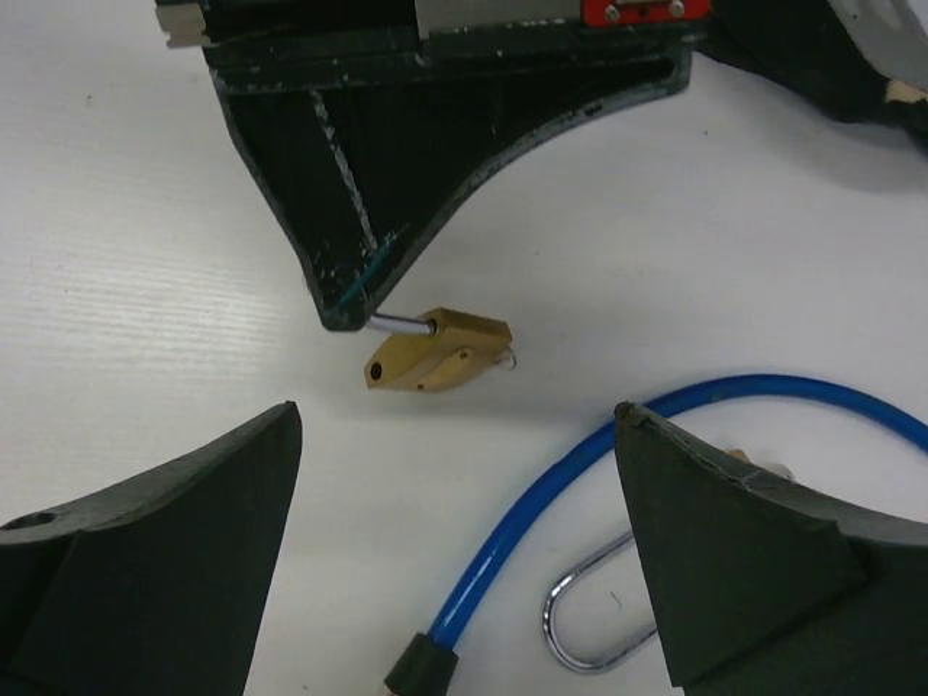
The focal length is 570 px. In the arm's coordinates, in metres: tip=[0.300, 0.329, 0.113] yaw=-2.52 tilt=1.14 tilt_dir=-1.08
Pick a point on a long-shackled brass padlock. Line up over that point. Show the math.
Long-shackled brass padlock: at (453, 347)
Where the gripper would land: (394, 441)
Gap right in the picture ≈ 0.013 m
Gap up in the picture ≈ 0.032 m
Picture right, in the arm's axes = (cos(yaw), sin(yaw)) = (cos(-2.52), sin(-2.52)) = (-0.813, -0.582)
Picture up, in the arm's axes = (-sin(yaw), cos(yaw)) = (0.582, -0.813)
Move = gap right × picture right + gap up × picture up = 0.013 × (-0.813, -0.582) + 0.032 × (0.582, -0.813) = (0.008, -0.034) m
New position = tip + move = (0.300, 0.329) + (0.008, -0.034) = (0.308, 0.295) m
Distance to move = √(0.008² + (-0.034)²) = 0.035 m
Already lined up (within 0.02 m)? 0.035 ≥ 0.02, so no
